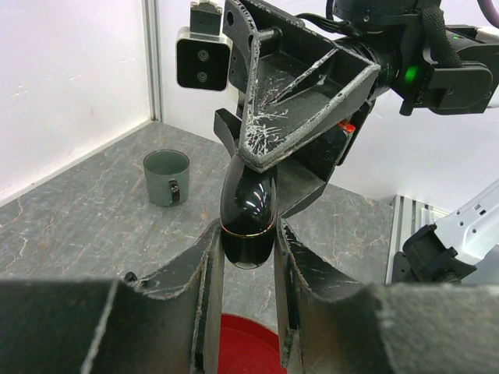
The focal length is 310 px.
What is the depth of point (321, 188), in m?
0.199
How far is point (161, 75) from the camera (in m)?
0.866
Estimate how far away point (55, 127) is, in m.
0.658
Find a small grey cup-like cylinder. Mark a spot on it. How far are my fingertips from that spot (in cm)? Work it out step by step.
Where the fingertips would meet: pixel (250, 226), depth ~ 14.9 cm
Small grey cup-like cylinder: pixel (165, 165), depth ~ 63.1 cm
Ahead = object depth - fingertip depth = 63.1 - 14.9 = 48.2 cm
Right of the fingertips ~ -18.1 cm
Down from the fingertips ~ -6.5 cm
Distance = sqrt(ahead**2 + right**2 + down**2) = sqrt(48.2**2 + (-18.1)**2 + (-6.5)**2) = 51.9 cm
